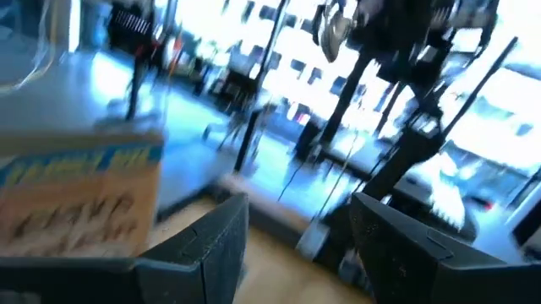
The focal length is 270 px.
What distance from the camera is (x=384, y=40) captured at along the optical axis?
29.3 centimetres

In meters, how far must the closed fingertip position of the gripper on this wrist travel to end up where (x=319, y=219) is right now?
0.708

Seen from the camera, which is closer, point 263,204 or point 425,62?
point 425,62

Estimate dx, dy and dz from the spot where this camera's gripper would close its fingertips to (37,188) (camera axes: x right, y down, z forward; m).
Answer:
(-0.212, 0.010, 0.122)

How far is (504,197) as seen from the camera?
9.756ft

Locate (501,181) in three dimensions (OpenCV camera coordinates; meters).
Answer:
(2.505, 0.298, 2.963)

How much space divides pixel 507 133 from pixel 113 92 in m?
4.647

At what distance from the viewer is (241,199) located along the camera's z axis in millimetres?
97

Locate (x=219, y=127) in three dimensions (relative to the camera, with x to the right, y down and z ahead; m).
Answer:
(-0.673, -0.338, 3.439)

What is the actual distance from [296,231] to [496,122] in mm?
3154

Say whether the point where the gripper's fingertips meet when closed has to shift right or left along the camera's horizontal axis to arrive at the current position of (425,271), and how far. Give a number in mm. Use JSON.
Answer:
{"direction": "right", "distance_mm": 24}

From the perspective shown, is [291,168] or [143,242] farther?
[291,168]

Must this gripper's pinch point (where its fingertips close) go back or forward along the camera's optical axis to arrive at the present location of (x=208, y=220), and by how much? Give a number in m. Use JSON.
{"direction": "back", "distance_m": 0.031}

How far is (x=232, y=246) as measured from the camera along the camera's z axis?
0.080 meters

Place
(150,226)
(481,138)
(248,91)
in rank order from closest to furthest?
(150,226)
(248,91)
(481,138)

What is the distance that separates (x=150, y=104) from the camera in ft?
11.462

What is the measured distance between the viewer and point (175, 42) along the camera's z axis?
93.38 inches

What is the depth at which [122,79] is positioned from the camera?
3945 mm

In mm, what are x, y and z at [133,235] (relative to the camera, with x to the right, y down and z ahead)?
(-181, 105, 355)

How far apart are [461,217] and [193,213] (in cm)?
89.5

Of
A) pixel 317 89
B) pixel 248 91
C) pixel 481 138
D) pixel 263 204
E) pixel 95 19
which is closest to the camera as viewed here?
pixel 263 204

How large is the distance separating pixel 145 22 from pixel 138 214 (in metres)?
2.284

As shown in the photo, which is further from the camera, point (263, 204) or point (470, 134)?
point (470, 134)

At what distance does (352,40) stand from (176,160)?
252.1 cm

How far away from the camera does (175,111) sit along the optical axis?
3587 mm

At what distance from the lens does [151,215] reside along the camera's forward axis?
1.173 feet

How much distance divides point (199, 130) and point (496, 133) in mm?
3304
